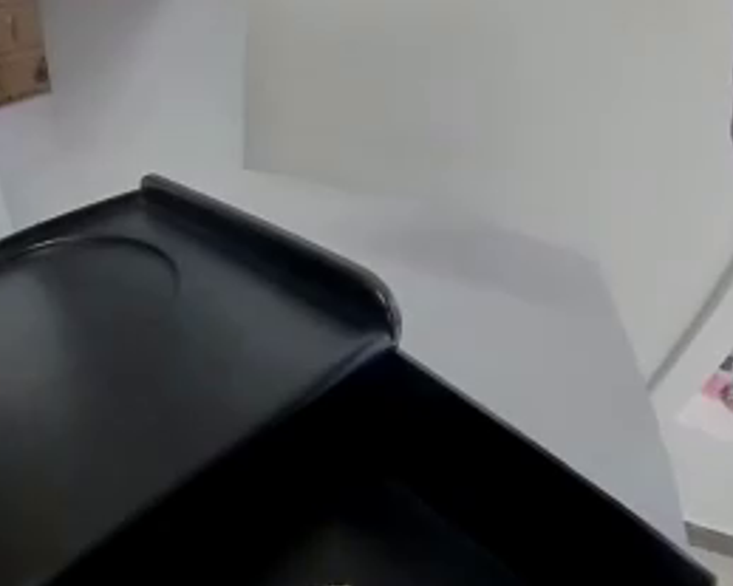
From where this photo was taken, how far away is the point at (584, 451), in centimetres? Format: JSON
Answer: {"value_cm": 20.4}
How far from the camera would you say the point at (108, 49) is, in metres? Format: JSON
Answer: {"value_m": 0.380}
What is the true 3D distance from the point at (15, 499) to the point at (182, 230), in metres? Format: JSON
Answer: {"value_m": 0.118}
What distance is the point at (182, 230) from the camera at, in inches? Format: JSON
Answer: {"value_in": 6.4}
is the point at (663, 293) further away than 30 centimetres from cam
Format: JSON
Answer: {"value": true}
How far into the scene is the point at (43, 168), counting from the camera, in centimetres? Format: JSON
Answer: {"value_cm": 40.8}
